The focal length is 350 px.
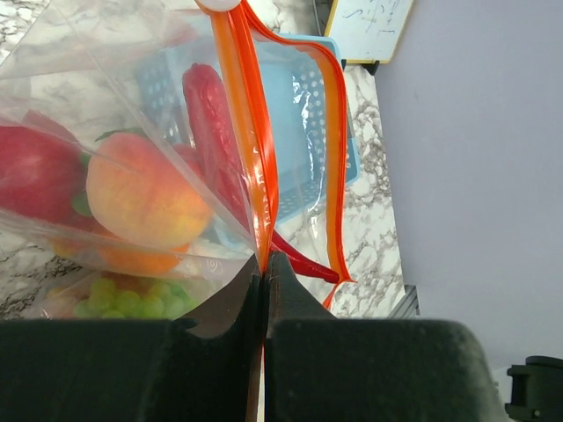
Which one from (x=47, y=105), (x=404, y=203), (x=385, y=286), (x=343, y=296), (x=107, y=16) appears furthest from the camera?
(x=404, y=203)

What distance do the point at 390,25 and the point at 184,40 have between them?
54.0 cm

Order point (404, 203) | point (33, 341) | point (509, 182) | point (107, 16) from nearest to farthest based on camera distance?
1. point (33, 341)
2. point (107, 16)
3. point (509, 182)
4. point (404, 203)

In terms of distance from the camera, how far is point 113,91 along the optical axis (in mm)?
280

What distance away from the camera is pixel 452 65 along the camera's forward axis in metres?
0.71

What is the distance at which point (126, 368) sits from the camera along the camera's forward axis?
1.20 inches

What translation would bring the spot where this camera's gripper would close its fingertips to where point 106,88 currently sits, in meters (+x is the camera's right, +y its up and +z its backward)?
(-0.139, 0.123, -0.131)

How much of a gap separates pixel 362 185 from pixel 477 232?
303mm

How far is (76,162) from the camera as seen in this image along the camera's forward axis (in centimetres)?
24.7

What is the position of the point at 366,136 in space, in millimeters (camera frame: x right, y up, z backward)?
(176, 170, -742)

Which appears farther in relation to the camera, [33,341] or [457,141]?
[457,141]

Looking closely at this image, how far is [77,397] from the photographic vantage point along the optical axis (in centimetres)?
2.9

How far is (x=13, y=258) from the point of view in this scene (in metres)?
0.28

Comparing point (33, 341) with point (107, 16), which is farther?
point (107, 16)

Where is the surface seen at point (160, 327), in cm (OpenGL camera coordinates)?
(-1.2, -1.1, -3.3)

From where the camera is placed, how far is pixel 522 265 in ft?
2.47

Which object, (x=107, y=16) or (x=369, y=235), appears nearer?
(x=107, y=16)

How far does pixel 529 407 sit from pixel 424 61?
2.155 feet

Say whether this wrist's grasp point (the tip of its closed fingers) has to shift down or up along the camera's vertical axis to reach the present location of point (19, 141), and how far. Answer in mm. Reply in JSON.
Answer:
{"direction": "up", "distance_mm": 70}

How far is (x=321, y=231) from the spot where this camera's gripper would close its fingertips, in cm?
45.9

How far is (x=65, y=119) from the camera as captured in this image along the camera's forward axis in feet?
0.86

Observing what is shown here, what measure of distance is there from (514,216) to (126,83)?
778 millimetres

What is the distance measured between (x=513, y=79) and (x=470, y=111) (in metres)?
0.09

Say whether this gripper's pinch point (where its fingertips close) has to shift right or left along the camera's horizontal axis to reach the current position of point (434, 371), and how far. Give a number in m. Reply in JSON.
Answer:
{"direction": "right", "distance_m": 0.020}

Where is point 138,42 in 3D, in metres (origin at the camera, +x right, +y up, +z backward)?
(-0.125, 0.148, -0.291)

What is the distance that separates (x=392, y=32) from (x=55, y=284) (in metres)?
0.74

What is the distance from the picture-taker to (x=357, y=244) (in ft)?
2.33
